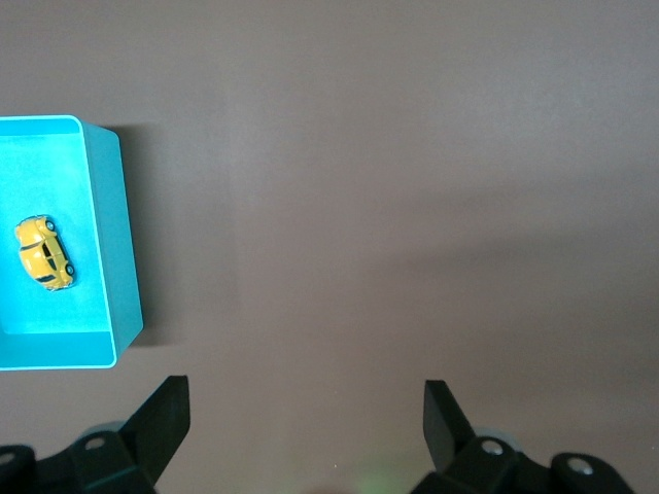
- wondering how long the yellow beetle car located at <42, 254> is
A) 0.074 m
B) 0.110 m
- B) 0.110 m
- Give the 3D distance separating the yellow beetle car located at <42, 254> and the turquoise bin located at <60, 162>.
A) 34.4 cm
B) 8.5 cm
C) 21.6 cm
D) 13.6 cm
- D) 13.6 cm
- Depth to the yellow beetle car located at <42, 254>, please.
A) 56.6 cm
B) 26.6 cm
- A) 56.6 cm
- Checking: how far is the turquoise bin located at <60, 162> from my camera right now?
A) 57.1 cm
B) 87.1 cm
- A) 57.1 cm
